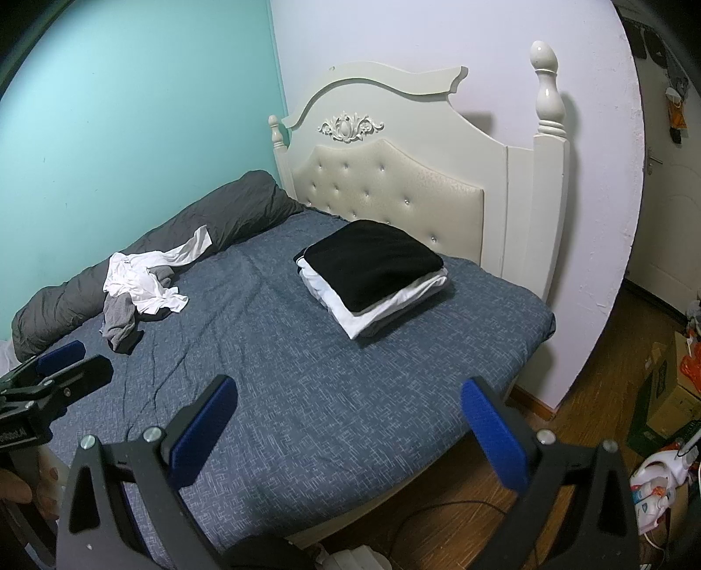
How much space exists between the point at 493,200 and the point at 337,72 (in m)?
0.675

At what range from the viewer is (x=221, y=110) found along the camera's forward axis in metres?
1.081

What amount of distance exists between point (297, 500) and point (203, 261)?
108.4 cm

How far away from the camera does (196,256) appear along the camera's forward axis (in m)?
1.078

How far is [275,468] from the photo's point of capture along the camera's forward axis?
342 mm

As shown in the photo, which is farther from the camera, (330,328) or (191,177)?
(191,177)

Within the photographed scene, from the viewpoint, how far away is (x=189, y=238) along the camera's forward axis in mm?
1053

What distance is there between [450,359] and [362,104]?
30.74 inches

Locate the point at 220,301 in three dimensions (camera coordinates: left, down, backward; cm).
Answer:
(41.9, 0.2, -80.9)

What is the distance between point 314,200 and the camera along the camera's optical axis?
48.74 inches

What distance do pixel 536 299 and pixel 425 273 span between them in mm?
270

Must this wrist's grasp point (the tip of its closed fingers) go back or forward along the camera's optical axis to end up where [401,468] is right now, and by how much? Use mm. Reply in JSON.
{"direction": "forward", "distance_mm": 205}

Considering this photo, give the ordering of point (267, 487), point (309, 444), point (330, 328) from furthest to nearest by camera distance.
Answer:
point (330, 328) → point (309, 444) → point (267, 487)

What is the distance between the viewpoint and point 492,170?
0.498m

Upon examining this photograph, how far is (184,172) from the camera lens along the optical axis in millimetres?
1130

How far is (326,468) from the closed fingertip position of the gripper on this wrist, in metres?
0.293

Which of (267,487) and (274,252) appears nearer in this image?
(267,487)

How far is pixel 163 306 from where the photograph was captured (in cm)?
81.5

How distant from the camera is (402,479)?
0.334 meters

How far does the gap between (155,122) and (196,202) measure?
55.5 cm

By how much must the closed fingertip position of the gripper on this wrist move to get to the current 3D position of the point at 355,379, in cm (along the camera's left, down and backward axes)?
(-1.0, 10.4, -33.4)

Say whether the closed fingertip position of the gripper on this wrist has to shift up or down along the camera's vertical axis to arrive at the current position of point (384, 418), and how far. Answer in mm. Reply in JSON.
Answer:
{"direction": "down", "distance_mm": 146}

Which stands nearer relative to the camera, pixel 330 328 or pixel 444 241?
pixel 330 328

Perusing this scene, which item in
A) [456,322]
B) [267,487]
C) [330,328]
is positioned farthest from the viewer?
[330,328]

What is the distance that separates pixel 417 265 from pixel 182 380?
59.7 cm

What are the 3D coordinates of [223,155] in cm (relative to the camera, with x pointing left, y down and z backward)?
(69.3, -80.0, -121.7)

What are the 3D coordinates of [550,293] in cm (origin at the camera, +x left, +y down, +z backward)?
(-53.5, -1.8, -57.2)
